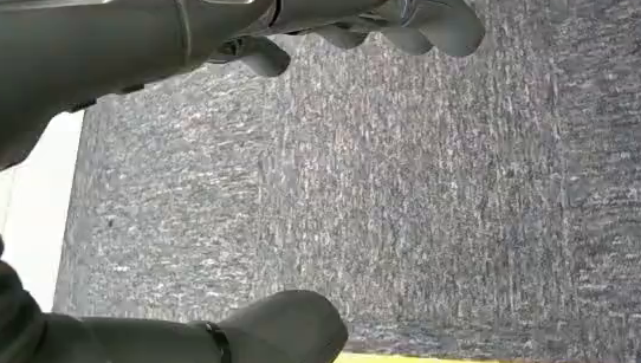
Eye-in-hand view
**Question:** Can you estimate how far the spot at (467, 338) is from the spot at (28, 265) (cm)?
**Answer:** Approximately 97.1 cm

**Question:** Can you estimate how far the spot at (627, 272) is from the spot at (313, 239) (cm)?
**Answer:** Approximately 41.8 cm

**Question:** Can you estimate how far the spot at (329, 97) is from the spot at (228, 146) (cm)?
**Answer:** Approximately 22.3 cm

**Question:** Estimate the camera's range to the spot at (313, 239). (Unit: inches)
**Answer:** Approximately 30.2 in

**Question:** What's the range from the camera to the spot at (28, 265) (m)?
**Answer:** Approximately 1.138 m

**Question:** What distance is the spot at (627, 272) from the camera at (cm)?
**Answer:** Approximately 51.1 cm

